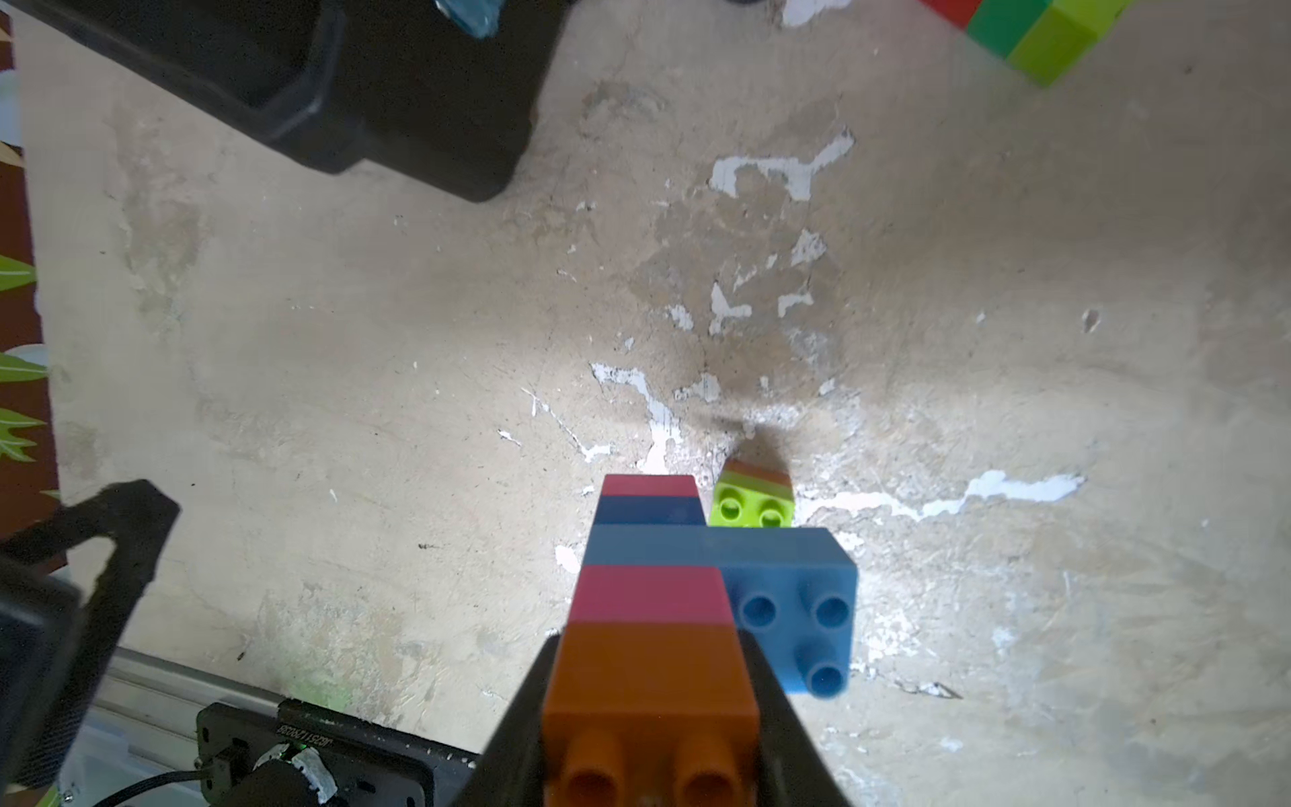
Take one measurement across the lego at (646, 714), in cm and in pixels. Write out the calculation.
Actual size: about 3.2 cm
Edges: (542, 714), (758, 714)
Size in pixels = 758 - 542 = 216 px
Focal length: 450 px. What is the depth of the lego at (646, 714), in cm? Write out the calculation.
Depth = focal length * actual size / size in pixels = 450 * 3.2 / 216 = 6.7 cm
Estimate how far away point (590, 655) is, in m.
0.078
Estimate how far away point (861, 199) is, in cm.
19.6
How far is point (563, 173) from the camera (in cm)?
23.0
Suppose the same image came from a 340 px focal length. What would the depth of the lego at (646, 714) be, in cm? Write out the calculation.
Depth = focal length * actual size / size in pixels = 340 * 3.2 / 216 = 5.0 cm
